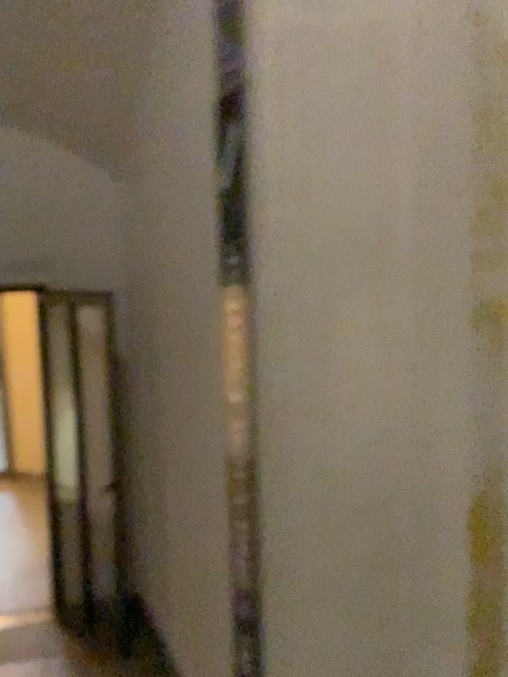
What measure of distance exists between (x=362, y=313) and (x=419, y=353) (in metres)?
0.14

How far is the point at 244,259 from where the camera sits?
1.81m

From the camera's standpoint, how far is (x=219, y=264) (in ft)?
6.33

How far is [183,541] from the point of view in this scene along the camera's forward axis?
4148 millimetres

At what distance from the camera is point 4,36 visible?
4671 mm

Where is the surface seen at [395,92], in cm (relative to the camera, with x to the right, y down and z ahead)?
(28, -48, 180)

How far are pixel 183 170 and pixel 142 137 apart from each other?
550 mm

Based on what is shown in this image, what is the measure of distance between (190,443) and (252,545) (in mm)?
2118

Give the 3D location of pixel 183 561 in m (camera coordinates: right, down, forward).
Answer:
(-0.34, 1.07, 4.16)

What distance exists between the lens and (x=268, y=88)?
5.68ft

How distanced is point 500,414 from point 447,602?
1.31ft

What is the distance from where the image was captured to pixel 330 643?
187 cm

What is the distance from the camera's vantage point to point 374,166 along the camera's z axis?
1.81 meters

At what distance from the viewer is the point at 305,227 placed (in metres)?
1.79

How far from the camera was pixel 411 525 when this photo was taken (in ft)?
6.06

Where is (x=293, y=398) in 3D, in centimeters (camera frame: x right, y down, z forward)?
(8, 12, 180)
